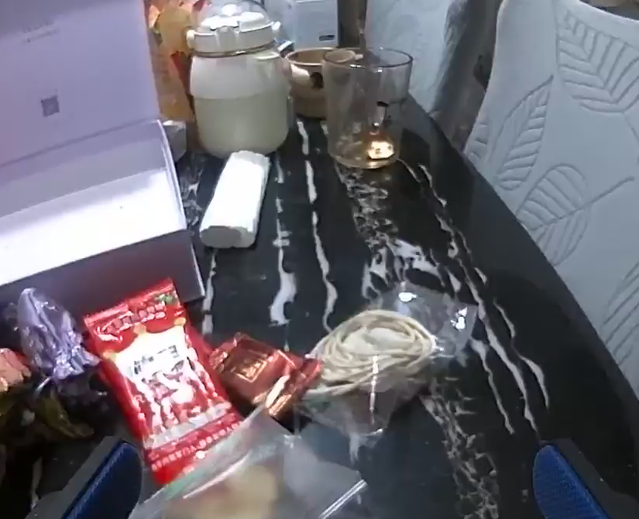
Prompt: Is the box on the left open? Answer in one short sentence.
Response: Yes, the box is open.

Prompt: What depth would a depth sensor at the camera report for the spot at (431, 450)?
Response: Roughly 9 in

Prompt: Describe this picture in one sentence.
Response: A black tabletop with white veins holds an open box, red snack packets, plastic bags, a white roll, a jar and a clear glass, with patterned pale chair covers behind it.

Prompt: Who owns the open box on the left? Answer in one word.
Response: Unknown

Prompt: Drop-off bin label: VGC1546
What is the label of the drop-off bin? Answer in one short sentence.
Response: The drop-off bin label is VGC1546.

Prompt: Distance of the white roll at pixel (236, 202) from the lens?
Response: Roughly 15 in

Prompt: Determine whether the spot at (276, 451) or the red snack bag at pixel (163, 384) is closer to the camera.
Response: The spot at (276, 451)

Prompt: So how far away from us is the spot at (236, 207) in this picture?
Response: Roughly 15 in

